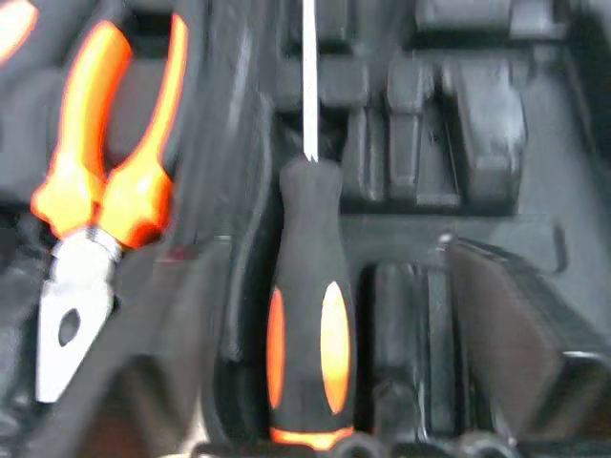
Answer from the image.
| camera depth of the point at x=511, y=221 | 12.3 centimetres. |
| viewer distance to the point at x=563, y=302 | 6.7 centimetres. |
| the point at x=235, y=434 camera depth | 9.3 centimetres. |
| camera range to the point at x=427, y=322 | 10.7 centimetres. |
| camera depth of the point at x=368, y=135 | 12.5 centimetres. |
